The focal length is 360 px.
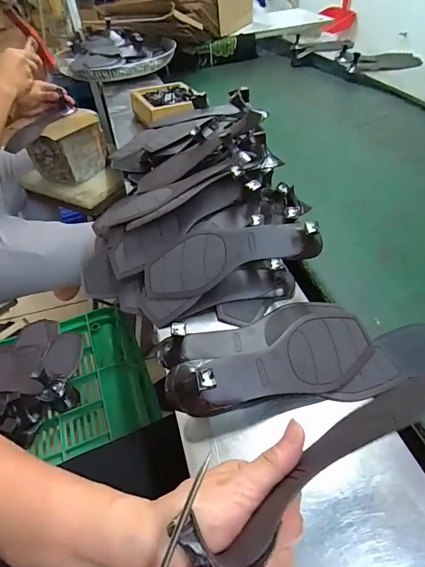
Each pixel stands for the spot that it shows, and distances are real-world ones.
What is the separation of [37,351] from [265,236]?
49.8 centimetres

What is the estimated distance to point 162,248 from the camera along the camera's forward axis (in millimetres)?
486

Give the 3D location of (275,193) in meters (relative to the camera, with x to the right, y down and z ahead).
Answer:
(0.091, -0.131, 0.531)

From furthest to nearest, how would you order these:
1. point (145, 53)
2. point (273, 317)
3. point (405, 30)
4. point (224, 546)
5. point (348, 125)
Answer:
point (405, 30) > point (145, 53) > point (348, 125) > point (273, 317) > point (224, 546)

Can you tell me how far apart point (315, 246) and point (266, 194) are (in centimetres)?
12.2

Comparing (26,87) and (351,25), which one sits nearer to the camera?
(26,87)

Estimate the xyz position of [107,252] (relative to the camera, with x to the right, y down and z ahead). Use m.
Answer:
(-0.149, -0.044, 0.518)

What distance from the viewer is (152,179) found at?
23.59 inches

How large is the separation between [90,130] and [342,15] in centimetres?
203.0

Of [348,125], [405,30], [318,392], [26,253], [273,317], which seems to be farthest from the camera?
[405,30]

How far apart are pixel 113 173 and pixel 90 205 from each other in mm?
121

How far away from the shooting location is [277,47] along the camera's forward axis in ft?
4.909

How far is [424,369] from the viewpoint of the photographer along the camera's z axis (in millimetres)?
406

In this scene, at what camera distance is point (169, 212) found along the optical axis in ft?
1.590

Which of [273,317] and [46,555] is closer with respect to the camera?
[46,555]

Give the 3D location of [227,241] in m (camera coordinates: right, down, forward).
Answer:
(0.019, -0.053, 0.461)

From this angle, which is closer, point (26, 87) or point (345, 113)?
point (26, 87)

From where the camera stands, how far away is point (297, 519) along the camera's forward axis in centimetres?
23.4

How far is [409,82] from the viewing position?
109.4cm

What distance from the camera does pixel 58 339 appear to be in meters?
0.719

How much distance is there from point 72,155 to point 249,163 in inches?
26.41

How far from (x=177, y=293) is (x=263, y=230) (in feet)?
0.445

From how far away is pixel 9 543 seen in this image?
0.228 m
